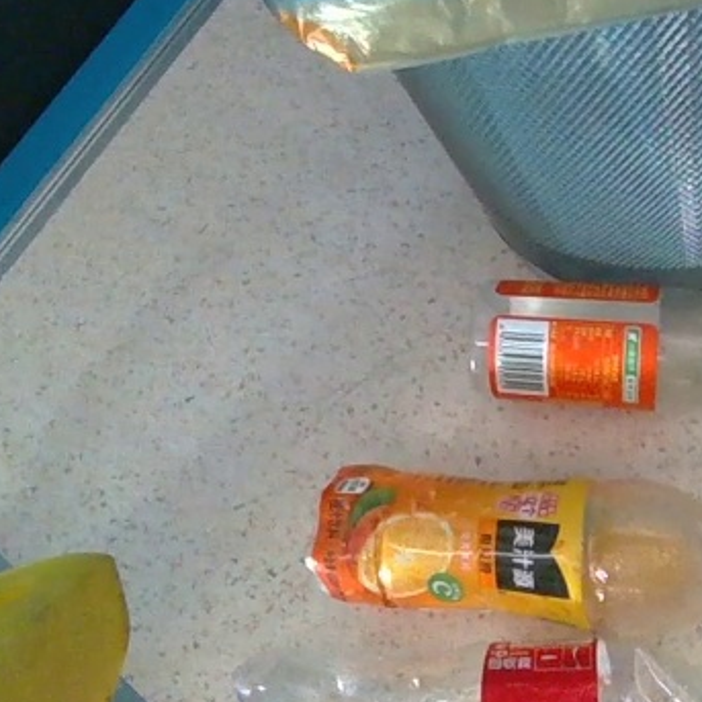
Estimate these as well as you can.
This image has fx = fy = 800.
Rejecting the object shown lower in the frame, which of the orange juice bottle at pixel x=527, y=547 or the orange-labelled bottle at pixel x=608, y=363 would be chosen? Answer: the orange-labelled bottle
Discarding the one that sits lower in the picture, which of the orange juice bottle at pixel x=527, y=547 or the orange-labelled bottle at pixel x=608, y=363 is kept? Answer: the orange-labelled bottle
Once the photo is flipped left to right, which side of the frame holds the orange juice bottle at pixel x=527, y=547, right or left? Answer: left
